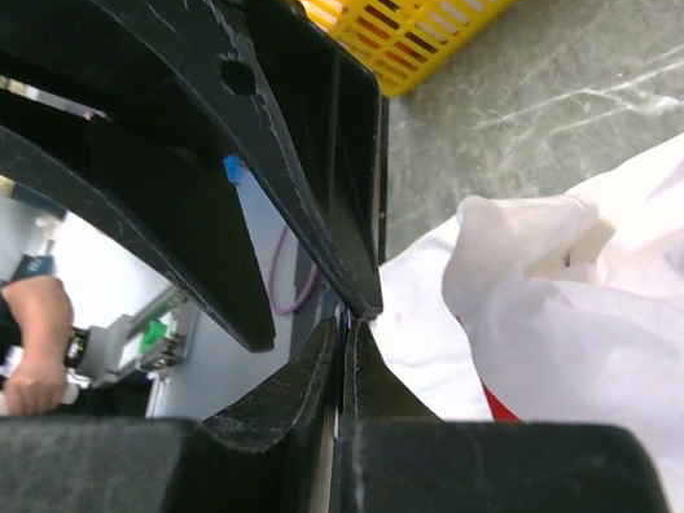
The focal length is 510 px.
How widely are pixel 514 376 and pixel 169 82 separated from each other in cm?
14.8

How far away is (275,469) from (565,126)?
0.39 meters

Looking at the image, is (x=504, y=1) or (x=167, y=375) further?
(x=167, y=375)

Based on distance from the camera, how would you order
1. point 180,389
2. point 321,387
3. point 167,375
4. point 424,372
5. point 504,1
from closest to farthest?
1. point 321,387
2. point 424,372
3. point 504,1
4. point 180,389
5. point 167,375

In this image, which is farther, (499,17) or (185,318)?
(185,318)

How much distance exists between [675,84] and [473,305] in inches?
9.77

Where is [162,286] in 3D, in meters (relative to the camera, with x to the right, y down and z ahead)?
(-0.358, 0.061, 1.031)

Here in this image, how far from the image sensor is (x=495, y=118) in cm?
44.3

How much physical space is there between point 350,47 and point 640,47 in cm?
26.8

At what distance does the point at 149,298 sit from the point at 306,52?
1017 millimetres

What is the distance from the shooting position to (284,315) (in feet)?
2.00

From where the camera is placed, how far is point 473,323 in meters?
0.18

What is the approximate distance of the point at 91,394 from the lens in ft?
3.52

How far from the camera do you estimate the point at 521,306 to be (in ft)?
0.58

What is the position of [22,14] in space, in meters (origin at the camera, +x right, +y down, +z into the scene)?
(-0.074, -0.056, 0.122)

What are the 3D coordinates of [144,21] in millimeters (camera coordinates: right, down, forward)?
(-42, -50, 111)

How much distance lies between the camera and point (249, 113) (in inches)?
4.98

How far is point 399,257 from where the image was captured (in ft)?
1.52

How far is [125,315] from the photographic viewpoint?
112.6 centimetres

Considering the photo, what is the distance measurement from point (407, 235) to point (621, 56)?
8.80 inches

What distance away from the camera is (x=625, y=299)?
0.622 ft

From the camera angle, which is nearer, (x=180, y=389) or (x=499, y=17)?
(x=499, y=17)

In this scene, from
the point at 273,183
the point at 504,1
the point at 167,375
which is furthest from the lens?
the point at 167,375
